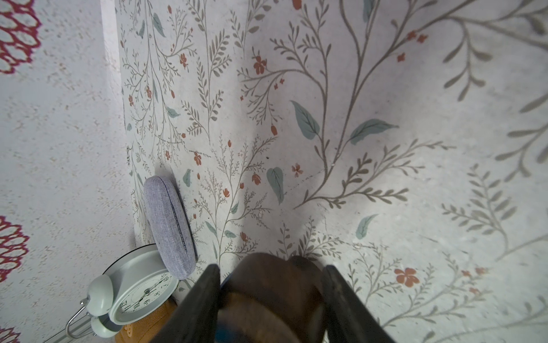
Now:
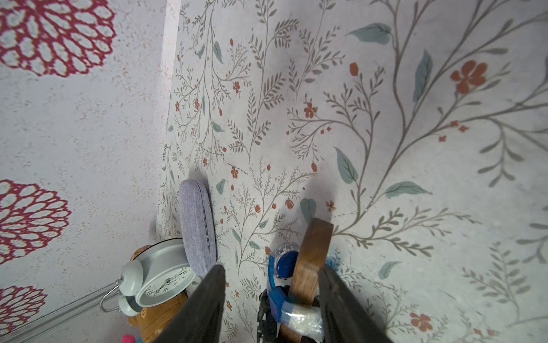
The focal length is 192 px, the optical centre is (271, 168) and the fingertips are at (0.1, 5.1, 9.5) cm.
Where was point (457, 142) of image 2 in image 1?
[417, 57]
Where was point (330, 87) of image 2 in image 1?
[275, 31]
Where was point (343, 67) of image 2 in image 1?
[285, 2]
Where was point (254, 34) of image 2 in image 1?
out of view
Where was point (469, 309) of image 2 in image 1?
[454, 250]
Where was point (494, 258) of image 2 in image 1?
[473, 185]
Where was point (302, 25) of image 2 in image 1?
out of view
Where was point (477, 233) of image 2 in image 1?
[452, 160]
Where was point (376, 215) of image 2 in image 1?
[345, 167]
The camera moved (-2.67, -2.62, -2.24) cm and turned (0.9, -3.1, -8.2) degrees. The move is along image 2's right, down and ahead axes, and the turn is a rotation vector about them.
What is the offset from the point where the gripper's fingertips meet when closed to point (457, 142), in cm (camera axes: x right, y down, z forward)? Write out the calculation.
In image 1: (417, 57)
Lens distortion: small
With the camera's turn undone = (417, 57) rotated by (-0.9, 3.1, 8.2) degrees = (448, 79)
Parallax in y = 79 - 142 = -63 px
Pixels from centre = 79 - 168 = -89 px
Depth = (focal length · move down - pixels from centre · move ahead) / parallax = (192 · (-2.62) - (-89) · (-2.24)) / (-63) = (-503.04 - 199.36) / (-63) = -702.4 / (-63) = 11.1 cm
Right of the camera = (x - centre x) · depth / focal length = (457 - 271) · 11.1 / 192 = 10.8 cm
Down from the camera = (y - centre y) · depth / focal length = (142 - 168) · 11.1 / 192 = -1.5 cm
From the fingertips = (right, down, depth) - fingertips = (10.8, -1.5, 11.1) - (0.1, 5.1, 9.5) = (10.7, -6.6, 1.6) cm
If I closed now, would that point be between the fingertips? no
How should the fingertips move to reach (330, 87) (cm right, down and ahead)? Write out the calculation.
In image 1: (275, 31)
Lens distortion: small
With the camera's turn undone = (275, 31) rotated by (-0.9, 3.1, 8.2) degrees = (304, 37)
Parallax in y = 37 - 87 = -50 px
Pixels from centre = 37 - 168 = -131 px
Depth = (focal length · move down - pixels from centre · move ahead) / parallax = (192 · (-2.62) - (-131) · (-2.24)) / (-50) = (-503.04 - 293.44) / (-50) = -796.48 / (-50) = 15.9 cm
Right of the camera ≈ 4.8 cm
Down from the camera ≈ -6.2 cm
From the fingertips = (right, down, depth) - fingertips = (4.8, -6.2, 15.9) - (0.1, 5.1, 9.5) = (4.7, -11.3, 6.4) cm
If I closed now, would that point be between the fingertips? no
